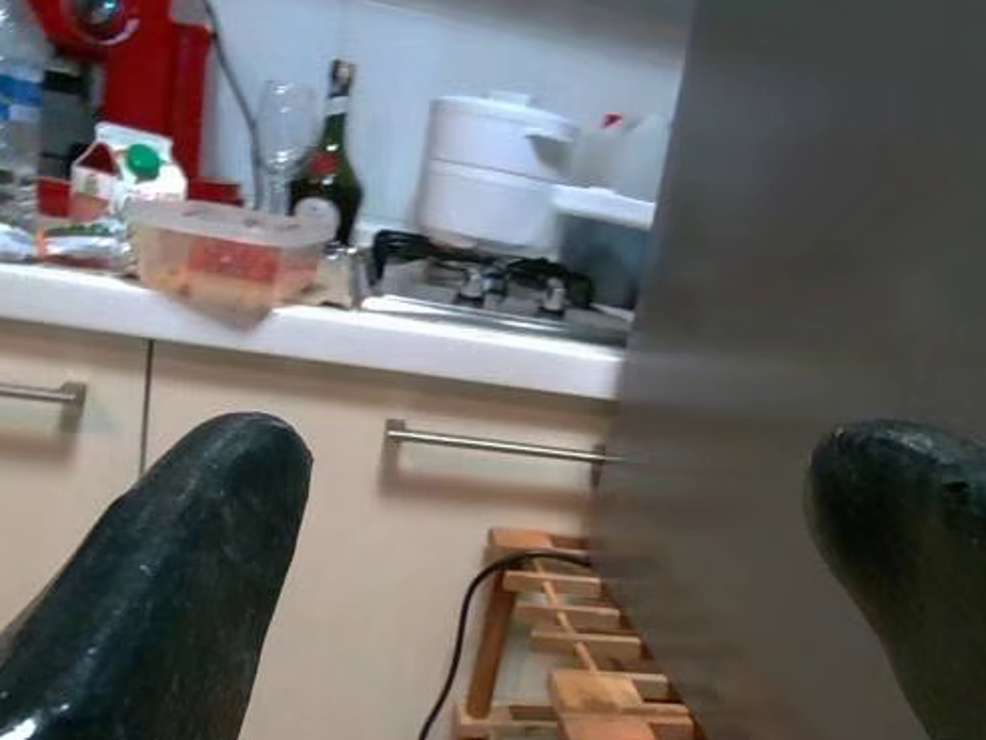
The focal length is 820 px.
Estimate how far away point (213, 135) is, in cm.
98.2
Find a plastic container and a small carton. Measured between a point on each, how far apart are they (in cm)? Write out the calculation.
Plastic container: pixel (1, 49), depth ~ 62.6 cm
Small carton: pixel (129, 161), depth ~ 66.5 cm
Gap in the image plane ~ 11.0 cm
Depth gap = 66.5 - 62.6 = 3.9 cm
Distance = sqrt(gap in the image plane**2 + depth gap**2) = sqrt(11.0**2 + 3.9**2) = 11.7 cm
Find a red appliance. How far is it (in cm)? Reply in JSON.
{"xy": [121, 45], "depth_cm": 85.2}
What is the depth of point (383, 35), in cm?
107.2
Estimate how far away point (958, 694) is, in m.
0.08
